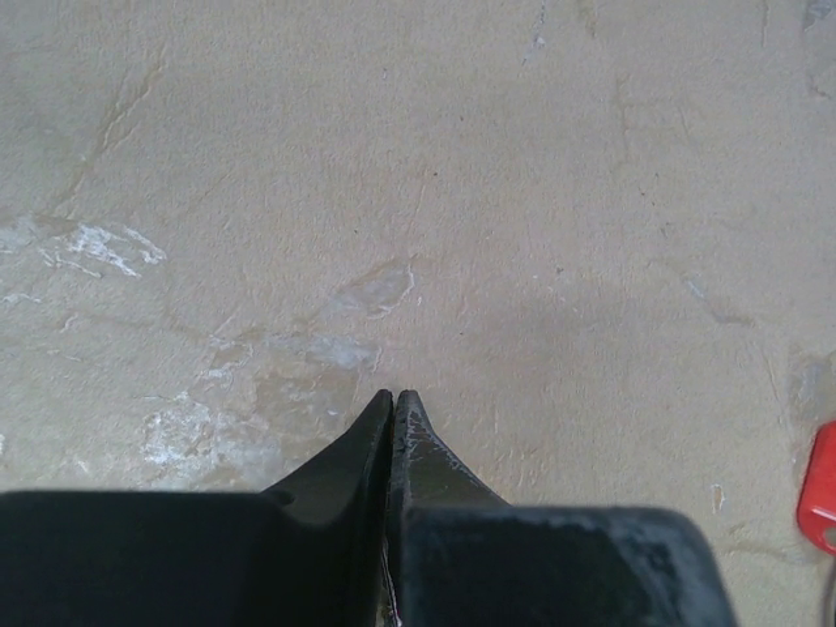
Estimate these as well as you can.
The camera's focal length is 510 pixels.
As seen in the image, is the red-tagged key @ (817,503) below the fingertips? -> Yes.
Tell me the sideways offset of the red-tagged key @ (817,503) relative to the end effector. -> 6 in to the right.
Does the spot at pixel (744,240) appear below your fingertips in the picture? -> No.
